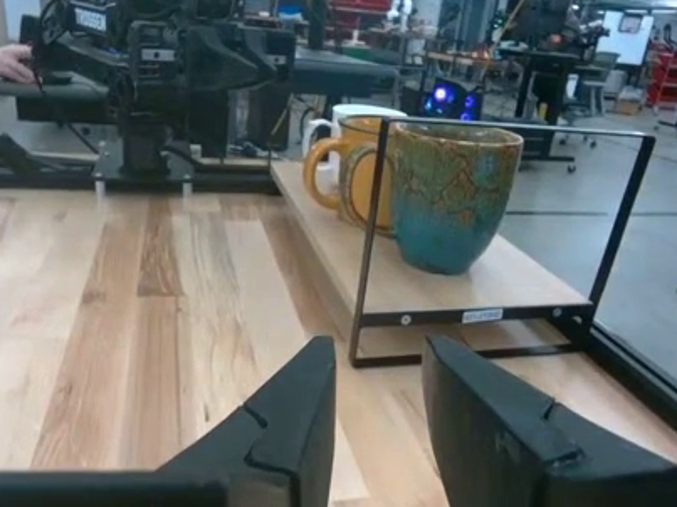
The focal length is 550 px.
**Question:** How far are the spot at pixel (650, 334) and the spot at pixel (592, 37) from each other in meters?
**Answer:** 3.18

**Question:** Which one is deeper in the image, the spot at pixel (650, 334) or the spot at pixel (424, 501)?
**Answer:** spot at pixel (650, 334)

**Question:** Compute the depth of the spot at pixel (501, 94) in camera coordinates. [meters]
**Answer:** 4.99

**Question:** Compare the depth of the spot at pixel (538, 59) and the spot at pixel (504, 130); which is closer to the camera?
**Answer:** spot at pixel (504, 130)

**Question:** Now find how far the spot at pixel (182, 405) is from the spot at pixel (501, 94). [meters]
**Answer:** 5.14

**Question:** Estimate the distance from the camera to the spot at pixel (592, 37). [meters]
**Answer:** 4.61

